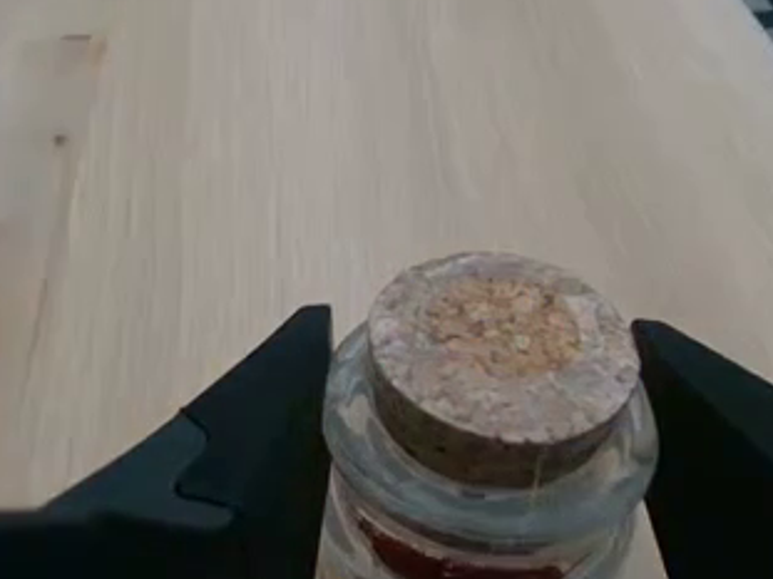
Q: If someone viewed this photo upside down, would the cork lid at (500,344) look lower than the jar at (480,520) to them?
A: yes
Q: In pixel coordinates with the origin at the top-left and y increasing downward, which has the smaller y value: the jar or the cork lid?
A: the cork lid
